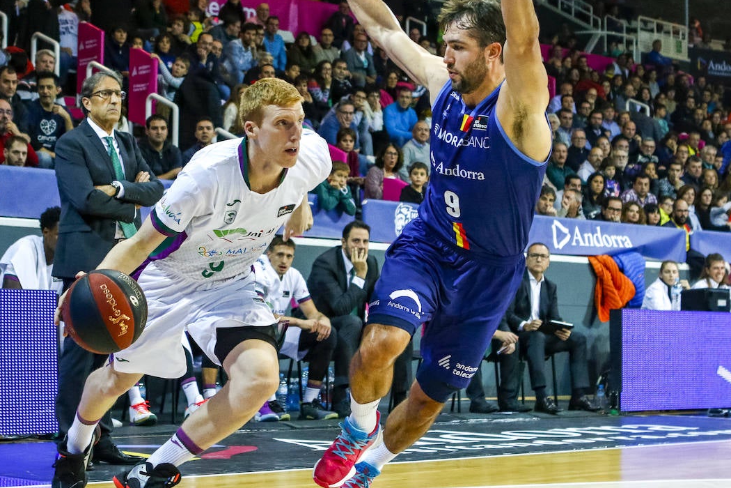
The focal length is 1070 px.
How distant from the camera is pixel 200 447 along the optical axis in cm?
394

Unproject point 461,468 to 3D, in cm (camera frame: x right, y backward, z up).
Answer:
(51, -576, -120)

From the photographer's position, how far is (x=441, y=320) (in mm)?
4376

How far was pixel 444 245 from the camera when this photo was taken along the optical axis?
437cm

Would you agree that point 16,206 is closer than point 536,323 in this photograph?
Yes

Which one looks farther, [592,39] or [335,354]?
[592,39]

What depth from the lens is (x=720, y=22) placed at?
90.9 feet

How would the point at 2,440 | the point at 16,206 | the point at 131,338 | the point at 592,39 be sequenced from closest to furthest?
the point at 131,338 → the point at 2,440 → the point at 16,206 → the point at 592,39

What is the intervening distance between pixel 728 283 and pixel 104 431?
8.96m

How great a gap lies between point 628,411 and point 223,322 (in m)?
6.44

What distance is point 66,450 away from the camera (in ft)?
14.4

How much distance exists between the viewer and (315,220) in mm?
9761

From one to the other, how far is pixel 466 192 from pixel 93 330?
1.53 meters

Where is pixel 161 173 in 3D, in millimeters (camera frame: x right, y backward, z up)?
(-1829, -9501, 628)

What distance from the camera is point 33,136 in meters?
9.45

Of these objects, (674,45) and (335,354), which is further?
(674,45)

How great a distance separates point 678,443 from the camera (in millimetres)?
7299

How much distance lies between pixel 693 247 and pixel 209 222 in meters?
9.56

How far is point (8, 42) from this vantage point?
467 inches

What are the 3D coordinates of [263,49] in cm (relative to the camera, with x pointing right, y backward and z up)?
(-133, -1379, 253)

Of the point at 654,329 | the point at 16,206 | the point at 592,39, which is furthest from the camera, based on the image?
the point at 592,39

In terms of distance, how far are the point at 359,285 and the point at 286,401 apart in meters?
1.27

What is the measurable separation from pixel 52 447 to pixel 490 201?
360cm
